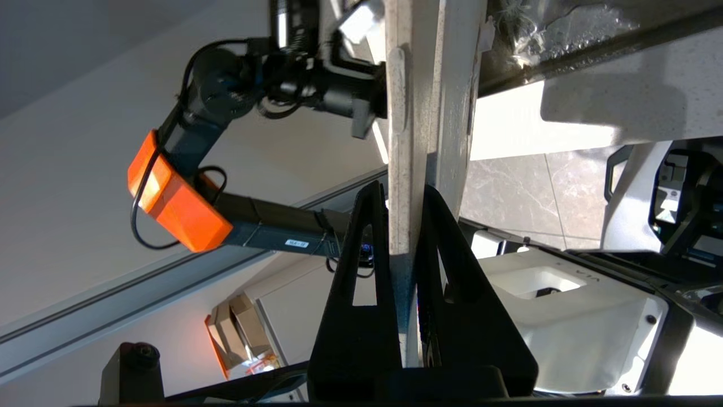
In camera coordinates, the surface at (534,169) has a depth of 153.4 cm.
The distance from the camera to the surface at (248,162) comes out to 71.4 cm.
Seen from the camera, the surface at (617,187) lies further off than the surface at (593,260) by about 47.6 cm.
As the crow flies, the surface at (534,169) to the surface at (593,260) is 105.6 cm.
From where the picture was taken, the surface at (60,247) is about 60.1 cm away.
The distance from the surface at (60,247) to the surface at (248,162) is 34.0 cm.
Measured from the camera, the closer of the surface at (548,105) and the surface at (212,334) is the surface at (548,105).
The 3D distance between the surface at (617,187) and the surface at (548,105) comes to 74.7 cm.
